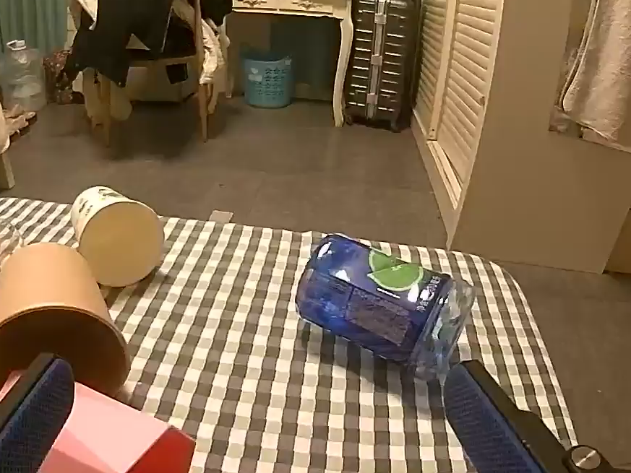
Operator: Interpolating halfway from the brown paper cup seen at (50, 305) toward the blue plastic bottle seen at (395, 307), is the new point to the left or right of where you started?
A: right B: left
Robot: A: right
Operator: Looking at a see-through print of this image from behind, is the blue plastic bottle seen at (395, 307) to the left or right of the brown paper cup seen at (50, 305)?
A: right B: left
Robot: B: left
